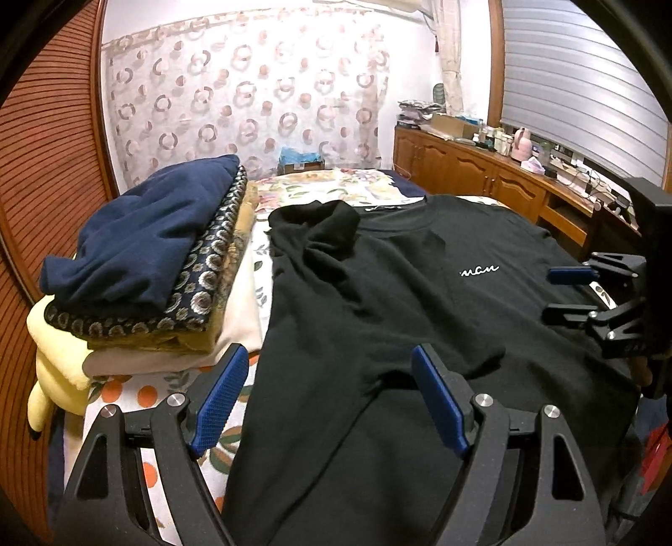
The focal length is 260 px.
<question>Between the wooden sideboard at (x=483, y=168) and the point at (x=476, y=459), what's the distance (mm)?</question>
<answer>Somewhere around 1666 millimeters.</answer>
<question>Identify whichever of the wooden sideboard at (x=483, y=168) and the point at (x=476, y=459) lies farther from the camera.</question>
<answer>Farther: the wooden sideboard at (x=483, y=168)</answer>
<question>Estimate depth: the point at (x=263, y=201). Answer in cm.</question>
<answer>It's roughly 110.4 centimeters from the lens.</answer>
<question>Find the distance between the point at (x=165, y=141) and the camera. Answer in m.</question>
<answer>I'd estimate 1.510 meters.</answer>
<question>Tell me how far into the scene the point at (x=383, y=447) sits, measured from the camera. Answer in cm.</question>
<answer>Its depth is about 12.9 centimeters.</answer>
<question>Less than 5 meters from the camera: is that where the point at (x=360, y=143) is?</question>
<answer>Yes.</answer>
